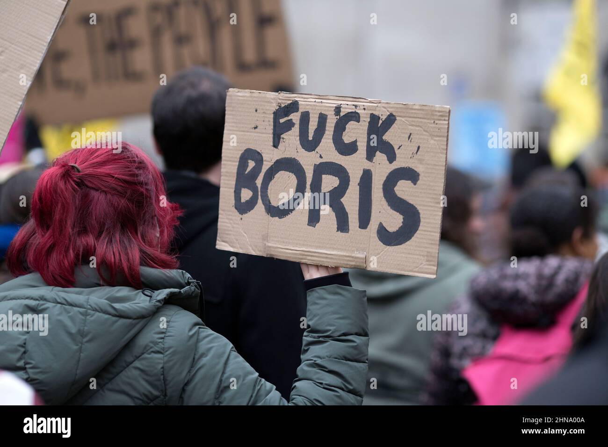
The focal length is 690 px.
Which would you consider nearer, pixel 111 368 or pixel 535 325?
pixel 111 368

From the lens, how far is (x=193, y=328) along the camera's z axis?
4.78 ft

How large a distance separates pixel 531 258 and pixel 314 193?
1.50 meters

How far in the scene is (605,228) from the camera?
172 inches

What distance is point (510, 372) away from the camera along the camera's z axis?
2521 mm

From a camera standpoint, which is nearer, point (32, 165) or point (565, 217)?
point (565, 217)

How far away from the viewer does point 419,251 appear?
64.8 inches

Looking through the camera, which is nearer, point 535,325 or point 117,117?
point 535,325

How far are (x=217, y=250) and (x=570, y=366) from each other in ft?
4.71

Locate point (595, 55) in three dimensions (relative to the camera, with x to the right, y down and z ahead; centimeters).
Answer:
(213, -123, 500)

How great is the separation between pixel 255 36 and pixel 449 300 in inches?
69.6

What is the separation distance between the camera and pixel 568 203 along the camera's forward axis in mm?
3021

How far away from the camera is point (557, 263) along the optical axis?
2.58 meters

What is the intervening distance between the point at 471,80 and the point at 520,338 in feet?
28.7

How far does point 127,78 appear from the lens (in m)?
3.78

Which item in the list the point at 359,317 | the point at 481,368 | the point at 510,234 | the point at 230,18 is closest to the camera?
the point at 359,317

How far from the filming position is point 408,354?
3.20 m

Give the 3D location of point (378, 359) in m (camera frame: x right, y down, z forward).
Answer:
(0.35, 0.64, 3.21)

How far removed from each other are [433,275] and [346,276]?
206 millimetres

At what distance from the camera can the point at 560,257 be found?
9.02ft

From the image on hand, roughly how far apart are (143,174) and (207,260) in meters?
0.48

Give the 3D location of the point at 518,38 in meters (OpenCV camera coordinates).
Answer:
(3.45, -2.98, 11.02)

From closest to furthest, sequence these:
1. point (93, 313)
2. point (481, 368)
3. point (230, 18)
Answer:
point (93, 313) → point (481, 368) → point (230, 18)
